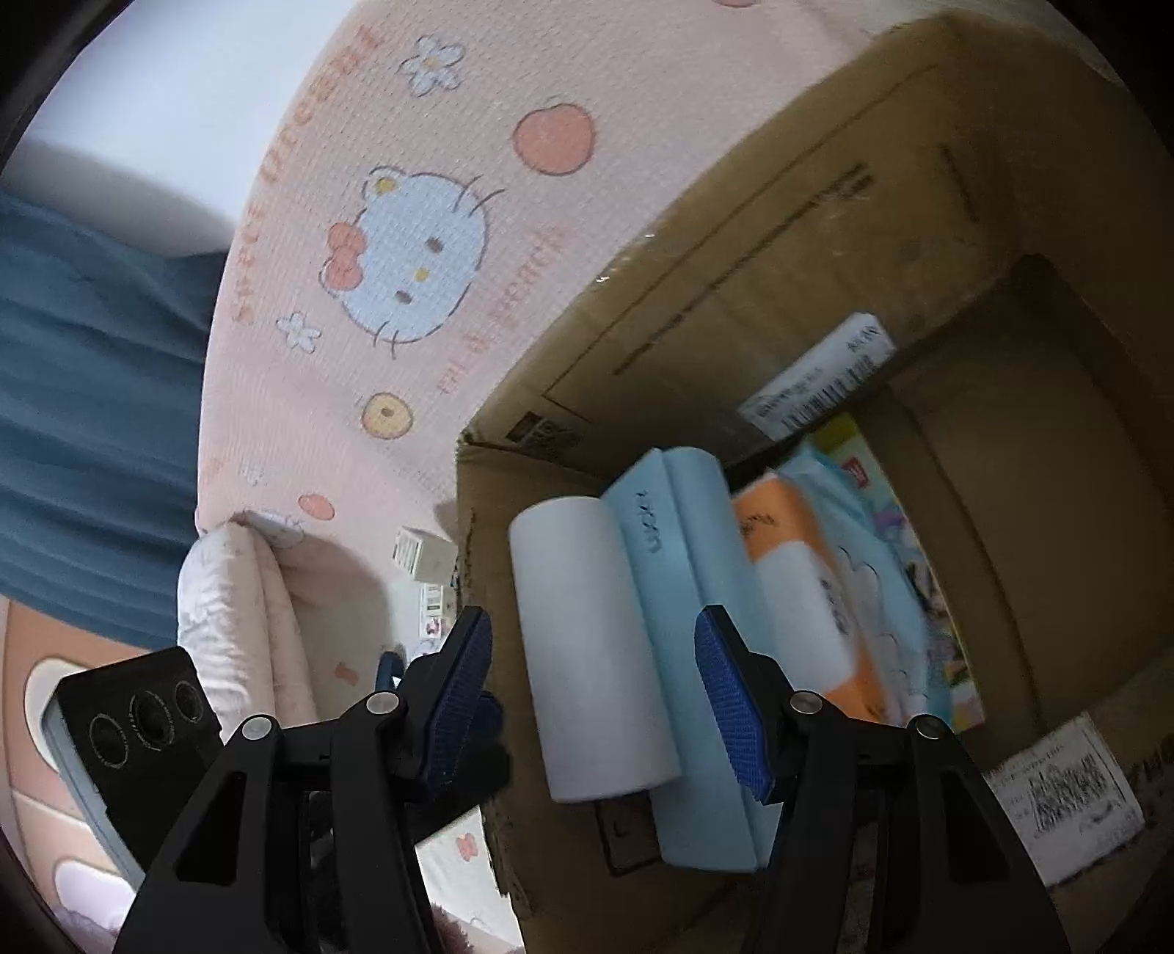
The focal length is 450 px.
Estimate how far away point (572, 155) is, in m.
0.287
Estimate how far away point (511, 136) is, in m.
0.272
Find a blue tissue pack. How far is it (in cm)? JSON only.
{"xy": [670, 505], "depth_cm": 16.6}
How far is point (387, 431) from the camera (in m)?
0.498
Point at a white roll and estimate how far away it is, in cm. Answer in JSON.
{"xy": [601, 710], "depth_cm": 12.9}
